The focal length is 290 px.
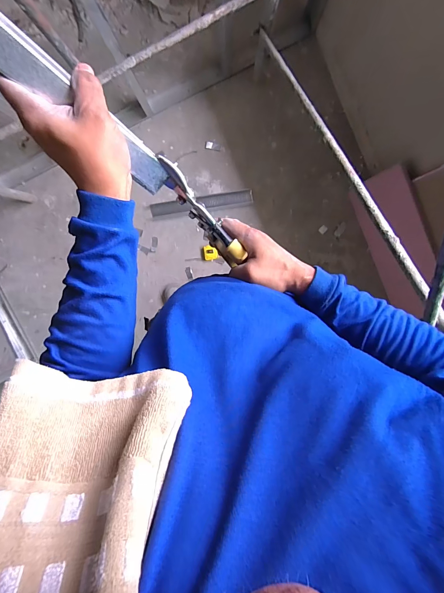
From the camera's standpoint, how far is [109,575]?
0.435ft

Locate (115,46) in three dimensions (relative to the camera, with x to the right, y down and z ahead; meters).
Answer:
(-0.329, -0.775, 0.890)

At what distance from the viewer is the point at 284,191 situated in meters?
1.338

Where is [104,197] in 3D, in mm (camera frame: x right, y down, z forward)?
(-115, -97, 281)

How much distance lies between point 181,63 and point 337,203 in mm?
950

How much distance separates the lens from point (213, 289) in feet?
1.161

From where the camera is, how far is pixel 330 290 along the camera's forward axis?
363mm

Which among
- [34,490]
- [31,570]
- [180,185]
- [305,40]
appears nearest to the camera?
[31,570]

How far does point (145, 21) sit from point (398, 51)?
103.8cm

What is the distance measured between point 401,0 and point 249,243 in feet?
3.998

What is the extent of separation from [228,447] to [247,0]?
3.741 feet

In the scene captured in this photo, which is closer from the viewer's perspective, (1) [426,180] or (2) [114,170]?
(2) [114,170]

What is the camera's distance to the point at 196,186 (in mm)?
1337

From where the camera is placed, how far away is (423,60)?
94.5 centimetres

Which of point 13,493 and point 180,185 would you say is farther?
point 180,185

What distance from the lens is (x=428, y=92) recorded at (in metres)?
0.950

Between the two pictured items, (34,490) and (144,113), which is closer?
(34,490)

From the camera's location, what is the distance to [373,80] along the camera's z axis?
113.1 centimetres

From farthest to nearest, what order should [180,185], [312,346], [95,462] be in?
[180,185] > [312,346] > [95,462]

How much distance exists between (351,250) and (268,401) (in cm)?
127.4

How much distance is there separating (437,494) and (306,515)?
7.4 centimetres

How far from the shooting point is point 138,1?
1.235 m

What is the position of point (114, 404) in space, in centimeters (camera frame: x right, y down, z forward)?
(-8.4, 8.4, 22.3)
